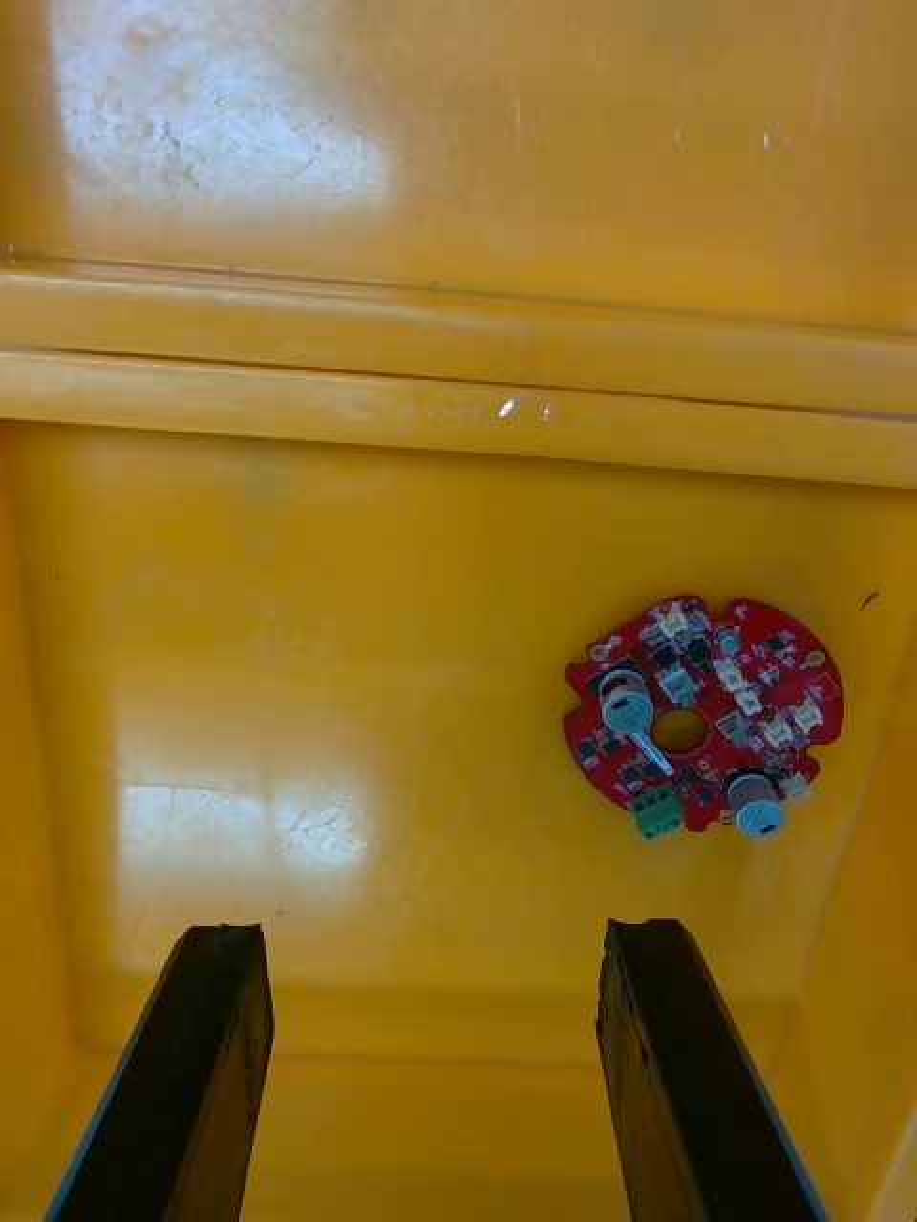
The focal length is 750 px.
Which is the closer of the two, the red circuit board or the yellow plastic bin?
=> The yellow plastic bin.
